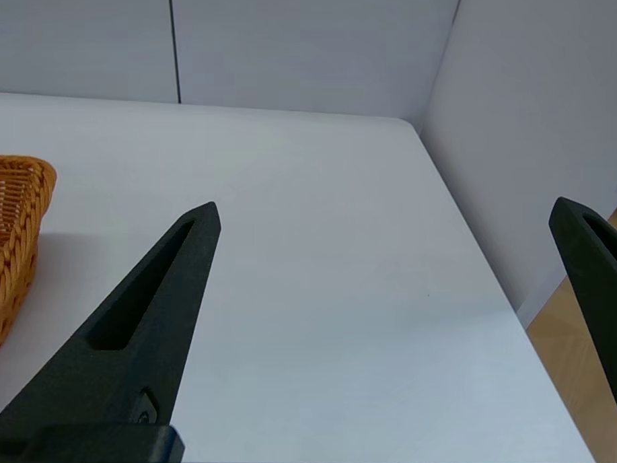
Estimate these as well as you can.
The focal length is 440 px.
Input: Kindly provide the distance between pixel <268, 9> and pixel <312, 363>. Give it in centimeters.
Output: 45.9
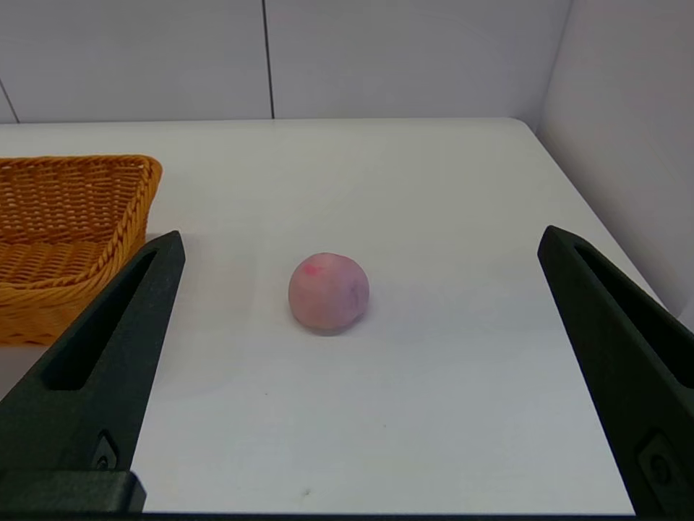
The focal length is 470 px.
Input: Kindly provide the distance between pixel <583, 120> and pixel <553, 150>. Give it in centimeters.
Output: 8.3
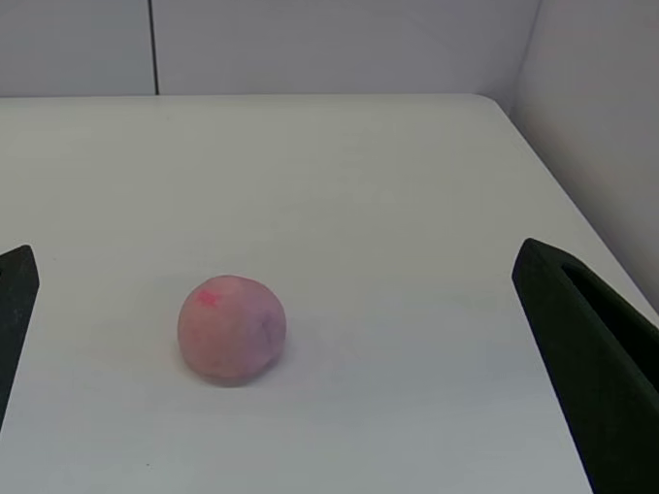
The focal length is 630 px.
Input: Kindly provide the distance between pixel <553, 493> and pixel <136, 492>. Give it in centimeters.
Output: 19.1
